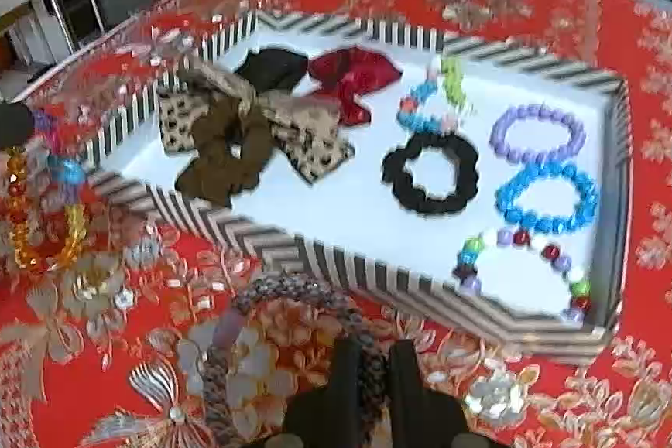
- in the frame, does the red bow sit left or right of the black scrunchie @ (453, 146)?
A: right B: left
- B
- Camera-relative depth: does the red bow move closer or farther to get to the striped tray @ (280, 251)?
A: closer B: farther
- A
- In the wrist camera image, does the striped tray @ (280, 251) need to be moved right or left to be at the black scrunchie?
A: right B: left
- A
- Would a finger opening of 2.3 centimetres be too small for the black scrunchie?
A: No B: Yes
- B
